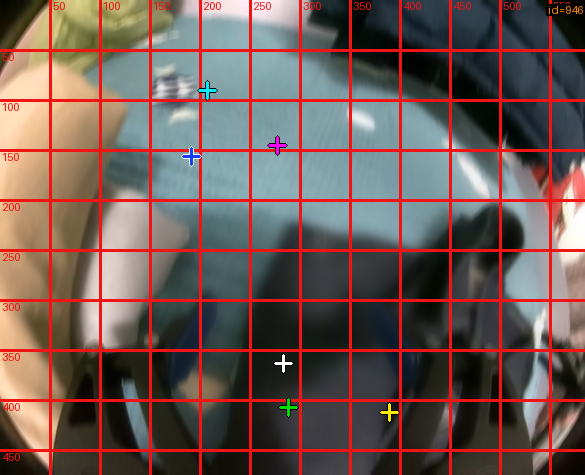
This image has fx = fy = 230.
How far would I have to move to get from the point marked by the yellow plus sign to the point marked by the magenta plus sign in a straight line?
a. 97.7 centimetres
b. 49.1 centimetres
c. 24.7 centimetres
c.

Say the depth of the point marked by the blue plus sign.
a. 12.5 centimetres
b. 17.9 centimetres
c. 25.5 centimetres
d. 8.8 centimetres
b.

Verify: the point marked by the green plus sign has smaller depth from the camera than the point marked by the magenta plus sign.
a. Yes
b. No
a.

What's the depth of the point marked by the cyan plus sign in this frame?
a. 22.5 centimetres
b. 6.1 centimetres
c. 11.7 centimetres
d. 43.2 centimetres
a.

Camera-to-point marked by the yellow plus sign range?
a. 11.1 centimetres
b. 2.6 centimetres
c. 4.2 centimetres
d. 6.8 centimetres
a.

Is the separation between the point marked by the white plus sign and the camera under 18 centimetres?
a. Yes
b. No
a.

